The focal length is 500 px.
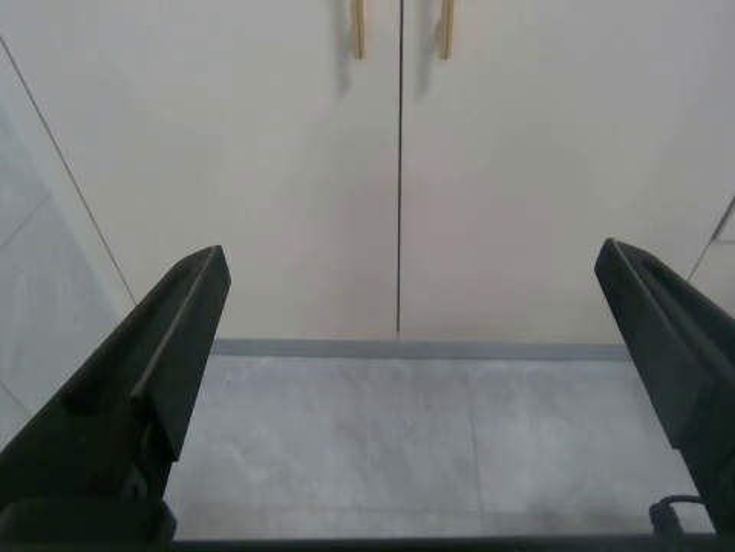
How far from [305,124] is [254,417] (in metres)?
0.55

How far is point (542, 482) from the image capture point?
31.18 inches

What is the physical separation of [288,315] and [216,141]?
31.1 centimetres

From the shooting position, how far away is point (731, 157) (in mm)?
582

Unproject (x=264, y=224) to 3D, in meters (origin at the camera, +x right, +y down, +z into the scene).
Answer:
(-0.138, -0.069, 0.680)

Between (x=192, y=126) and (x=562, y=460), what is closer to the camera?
(x=192, y=126)

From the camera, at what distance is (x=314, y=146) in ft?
1.95

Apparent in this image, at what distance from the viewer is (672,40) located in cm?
49.5

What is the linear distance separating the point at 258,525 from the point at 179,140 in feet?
1.87

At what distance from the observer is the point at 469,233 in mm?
683

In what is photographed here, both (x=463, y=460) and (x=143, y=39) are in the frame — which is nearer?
(x=143, y=39)

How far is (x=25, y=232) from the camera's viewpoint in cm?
61.3

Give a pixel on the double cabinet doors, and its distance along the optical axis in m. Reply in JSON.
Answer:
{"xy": [400, 154], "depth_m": 0.602}

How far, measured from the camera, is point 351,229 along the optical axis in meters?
0.68

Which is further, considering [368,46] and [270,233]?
[270,233]

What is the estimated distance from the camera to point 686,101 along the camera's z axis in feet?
1.77

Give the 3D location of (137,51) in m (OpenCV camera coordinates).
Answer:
(-0.239, -0.233, 0.525)

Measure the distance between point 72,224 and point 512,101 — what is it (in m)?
0.59
